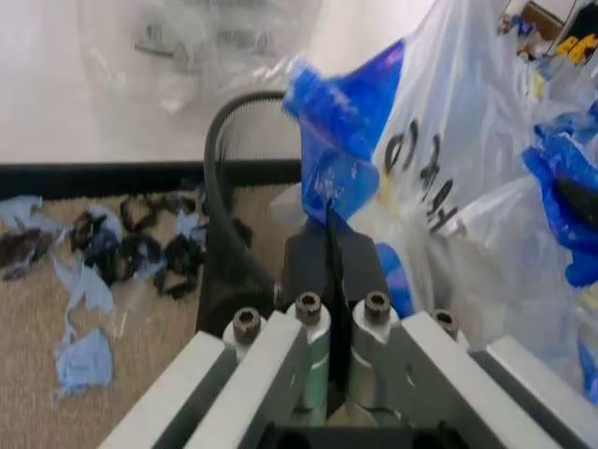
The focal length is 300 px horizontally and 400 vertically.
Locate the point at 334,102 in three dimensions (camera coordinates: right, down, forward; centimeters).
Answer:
(1.5, -3.8, 12.4)

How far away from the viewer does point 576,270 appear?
254 millimetres

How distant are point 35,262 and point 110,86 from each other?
0.20 metres

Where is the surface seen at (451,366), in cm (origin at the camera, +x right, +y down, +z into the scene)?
(3.2, 2.2, 6.3)

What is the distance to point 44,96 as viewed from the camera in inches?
14.03

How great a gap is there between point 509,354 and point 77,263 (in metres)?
0.50

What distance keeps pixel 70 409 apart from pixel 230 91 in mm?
354

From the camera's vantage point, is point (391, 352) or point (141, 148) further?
point (141, 148)

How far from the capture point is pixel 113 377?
36.2 centimetres

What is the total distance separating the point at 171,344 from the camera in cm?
41.1

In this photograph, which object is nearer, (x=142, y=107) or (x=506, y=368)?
(x=506, y=368)

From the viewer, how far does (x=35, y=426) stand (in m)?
0.31

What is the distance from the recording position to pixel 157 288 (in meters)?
0.45

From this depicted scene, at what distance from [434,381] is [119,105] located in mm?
446

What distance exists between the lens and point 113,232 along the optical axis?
1.488 ft

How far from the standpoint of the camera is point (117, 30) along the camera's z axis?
1.077 ft

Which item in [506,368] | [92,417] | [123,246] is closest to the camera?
[506,368]

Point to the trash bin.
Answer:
(220,214)
